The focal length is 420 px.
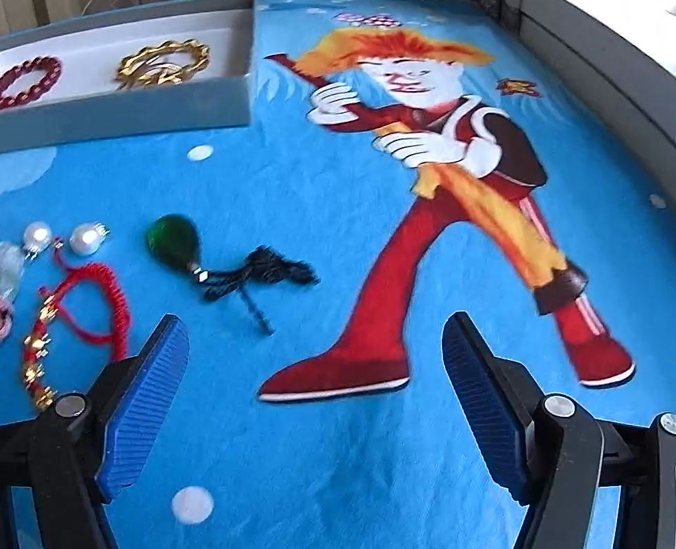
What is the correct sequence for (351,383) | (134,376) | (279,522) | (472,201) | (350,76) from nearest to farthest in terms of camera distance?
(134,376), (279,522), (351,383), (472,201), (350,76)

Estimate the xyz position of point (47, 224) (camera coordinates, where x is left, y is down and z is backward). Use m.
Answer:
(0.144, -0.020, -0.174)

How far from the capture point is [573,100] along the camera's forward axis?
28.0cm

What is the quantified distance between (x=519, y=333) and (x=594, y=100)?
0.785ft

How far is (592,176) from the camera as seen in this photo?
22.0cm

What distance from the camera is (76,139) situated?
0.210 m

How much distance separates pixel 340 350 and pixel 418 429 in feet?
0.129

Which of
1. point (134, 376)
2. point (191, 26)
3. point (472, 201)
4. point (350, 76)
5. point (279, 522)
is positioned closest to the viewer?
point (134, 376)

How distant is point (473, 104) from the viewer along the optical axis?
0.258 metres

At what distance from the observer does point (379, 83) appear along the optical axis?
10.41 inches

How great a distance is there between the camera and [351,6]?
372 millimetres

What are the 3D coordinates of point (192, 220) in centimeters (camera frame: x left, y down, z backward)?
(6.5, -2.3, -18.1)

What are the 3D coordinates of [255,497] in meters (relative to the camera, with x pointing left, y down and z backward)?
(0.024, 0.070, -0.116)

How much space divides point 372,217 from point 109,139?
0.162m

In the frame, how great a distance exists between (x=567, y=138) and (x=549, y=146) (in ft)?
0.077

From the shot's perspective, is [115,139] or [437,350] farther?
[115,139]

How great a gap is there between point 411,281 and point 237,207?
0.279ft

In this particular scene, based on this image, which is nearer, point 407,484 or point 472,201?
point 407,484

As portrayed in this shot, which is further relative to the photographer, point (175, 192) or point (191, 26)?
point (191, 26)

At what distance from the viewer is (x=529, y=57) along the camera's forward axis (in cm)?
32.8

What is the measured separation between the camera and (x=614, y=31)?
0.228m

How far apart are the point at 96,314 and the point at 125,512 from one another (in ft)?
0.259

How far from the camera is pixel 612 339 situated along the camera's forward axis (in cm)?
15.4
